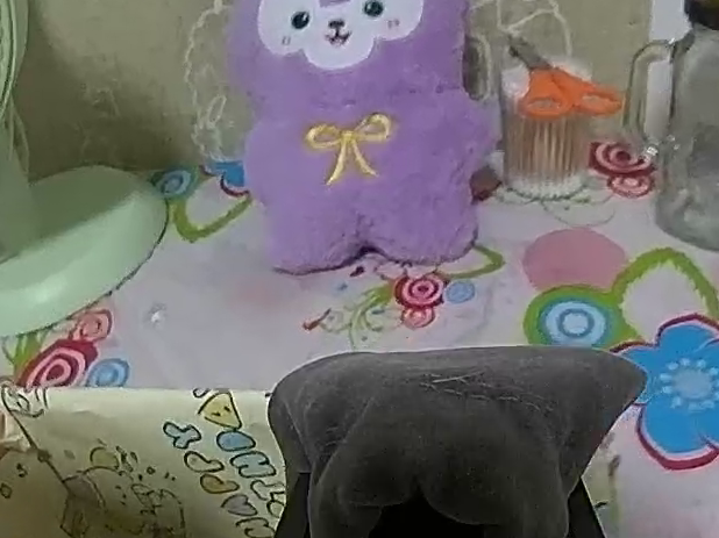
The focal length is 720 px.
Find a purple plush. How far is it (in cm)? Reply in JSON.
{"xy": [368, 140], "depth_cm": 35.6}
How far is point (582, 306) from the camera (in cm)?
35.6
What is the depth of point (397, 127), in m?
0.356
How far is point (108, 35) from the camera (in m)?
0.445
